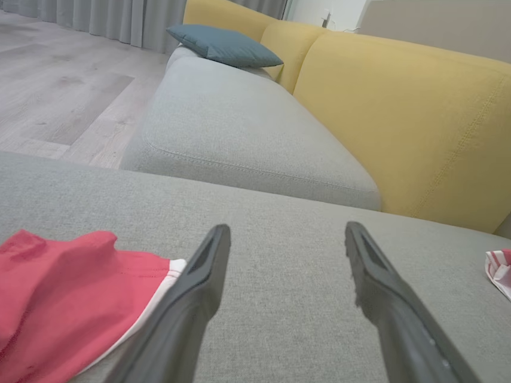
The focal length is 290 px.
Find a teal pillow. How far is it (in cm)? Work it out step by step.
Pixel: (220, 45)
Endpoints: (166, 29), (282, 62)
Size in the image = √((282 - 166)² + (62 - 29)²) = 121 px
Physical size ≈ 65.0 cm
Distance from the camera = focal length × physical size / size in the image = 290 × 65.0 / 121 = 155.8 cm
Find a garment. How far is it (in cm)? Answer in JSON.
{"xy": [18, 311], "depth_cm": 13.9}
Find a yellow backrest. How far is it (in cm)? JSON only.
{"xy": [446, 120], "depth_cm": 61.0}
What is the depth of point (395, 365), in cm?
6.6
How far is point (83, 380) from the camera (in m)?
0.149
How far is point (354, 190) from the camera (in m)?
0.648
